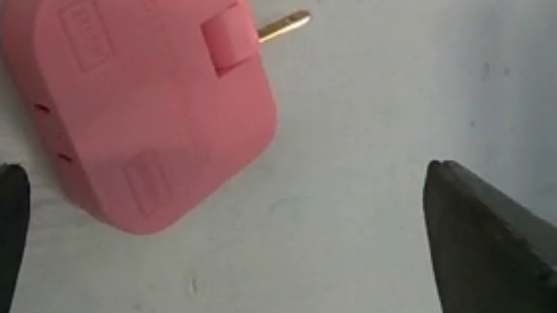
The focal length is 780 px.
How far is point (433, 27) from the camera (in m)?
0.268
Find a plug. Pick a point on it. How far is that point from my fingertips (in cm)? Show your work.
Where the fingertips would meet: at (228, 174), depth: about 14.8 cm
Plug: at (131, 39), depth: about 16.8 cm
Forward = object depth - fingertip depth = 16.8 - 14.8 = 2.0 cm
Right of the fingertips: about -2.2 cm
Down from the fingertips: about -2.6 cm
Straight-line distance = sqrt(forward^2 + right^2 + down^2) = sqrt(2.0^2 + (-2.2)^2 + (-2.6)^2) = 3.9 cm
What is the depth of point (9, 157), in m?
0.169
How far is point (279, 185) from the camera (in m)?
0.227
